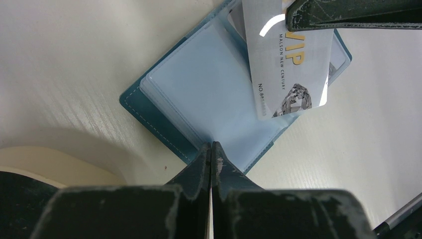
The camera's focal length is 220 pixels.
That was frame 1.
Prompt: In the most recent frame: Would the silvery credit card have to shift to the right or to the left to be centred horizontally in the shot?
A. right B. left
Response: B

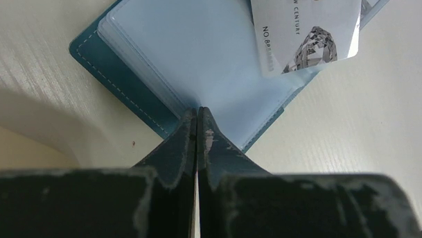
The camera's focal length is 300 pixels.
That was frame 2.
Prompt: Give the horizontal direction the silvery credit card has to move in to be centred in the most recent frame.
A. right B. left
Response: B

